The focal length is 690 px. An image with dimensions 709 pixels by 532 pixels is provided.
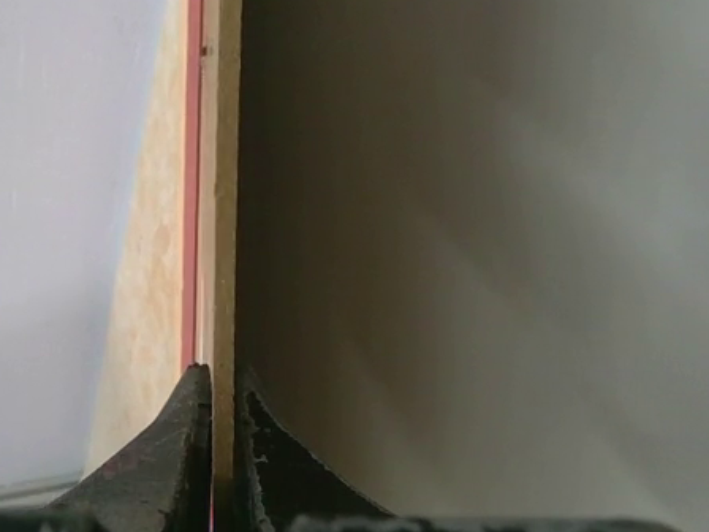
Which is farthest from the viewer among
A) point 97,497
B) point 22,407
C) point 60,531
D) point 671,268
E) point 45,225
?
point 22,407

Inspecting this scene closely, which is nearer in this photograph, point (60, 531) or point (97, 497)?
point (60, 531)

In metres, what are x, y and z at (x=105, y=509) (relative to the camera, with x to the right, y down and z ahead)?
(-0.027, 0.027, 0.072)

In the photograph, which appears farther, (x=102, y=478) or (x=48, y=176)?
(x=48, y=176)

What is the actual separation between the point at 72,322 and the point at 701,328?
1.949 feet

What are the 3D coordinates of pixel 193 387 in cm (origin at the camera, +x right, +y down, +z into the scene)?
(-3.0, 2.2, 12.2)

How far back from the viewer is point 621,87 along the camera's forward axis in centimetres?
17.9

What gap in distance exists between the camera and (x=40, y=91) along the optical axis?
0.468 m

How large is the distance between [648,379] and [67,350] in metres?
0.612

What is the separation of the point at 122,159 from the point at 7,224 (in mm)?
111

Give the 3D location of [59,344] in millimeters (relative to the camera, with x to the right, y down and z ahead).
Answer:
(-298, 79, 652)

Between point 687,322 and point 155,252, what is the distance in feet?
1.276

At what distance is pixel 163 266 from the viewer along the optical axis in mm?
474

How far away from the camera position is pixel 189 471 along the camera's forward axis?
87 mm

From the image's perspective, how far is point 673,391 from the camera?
16.8 cm

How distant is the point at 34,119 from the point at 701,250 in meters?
0.459

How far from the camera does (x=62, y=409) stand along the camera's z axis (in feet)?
2.375

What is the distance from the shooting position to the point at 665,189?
169 millimetres

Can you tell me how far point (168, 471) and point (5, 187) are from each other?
19.62 inches

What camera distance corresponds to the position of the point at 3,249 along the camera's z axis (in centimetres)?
54.6

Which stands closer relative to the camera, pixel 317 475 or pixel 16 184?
pixel 317 475

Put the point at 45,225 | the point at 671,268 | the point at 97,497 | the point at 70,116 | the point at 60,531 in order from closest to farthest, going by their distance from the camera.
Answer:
the point at 60,531
the point at 97,497
the point at 671,268
the point at 70,116
the point at 45,225

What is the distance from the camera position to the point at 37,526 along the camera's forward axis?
0.031m
